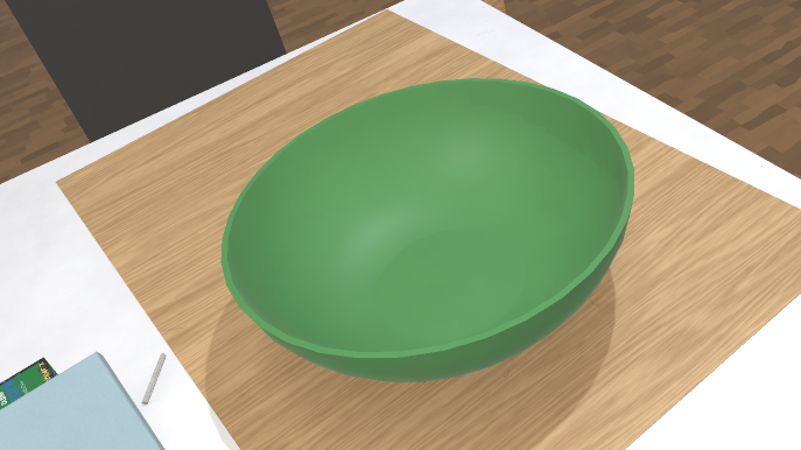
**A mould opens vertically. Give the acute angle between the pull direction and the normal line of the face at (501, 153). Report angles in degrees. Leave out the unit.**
52

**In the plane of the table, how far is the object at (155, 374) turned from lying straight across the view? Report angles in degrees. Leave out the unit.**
84

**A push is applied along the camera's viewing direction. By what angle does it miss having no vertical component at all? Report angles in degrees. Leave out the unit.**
39

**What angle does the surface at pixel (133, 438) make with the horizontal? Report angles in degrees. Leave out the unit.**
45

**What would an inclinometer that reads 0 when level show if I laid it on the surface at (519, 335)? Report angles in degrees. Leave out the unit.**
76

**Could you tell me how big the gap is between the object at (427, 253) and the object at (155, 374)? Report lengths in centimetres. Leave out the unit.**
7

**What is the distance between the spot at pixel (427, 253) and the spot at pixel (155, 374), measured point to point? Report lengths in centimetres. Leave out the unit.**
15

